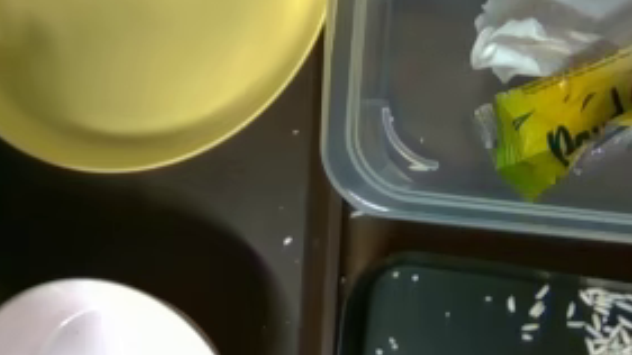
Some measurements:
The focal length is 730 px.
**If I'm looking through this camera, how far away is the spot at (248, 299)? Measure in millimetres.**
Roughly 309 mm.

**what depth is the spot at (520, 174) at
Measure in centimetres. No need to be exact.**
Roughly 27 cm.

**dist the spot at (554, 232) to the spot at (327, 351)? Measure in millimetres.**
Roughly 97 mm.

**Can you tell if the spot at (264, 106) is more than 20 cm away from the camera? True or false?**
True.

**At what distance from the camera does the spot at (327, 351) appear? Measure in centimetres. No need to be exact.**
Roughly 31 cm.

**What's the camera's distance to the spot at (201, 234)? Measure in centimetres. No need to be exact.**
Roughly 31 cm.

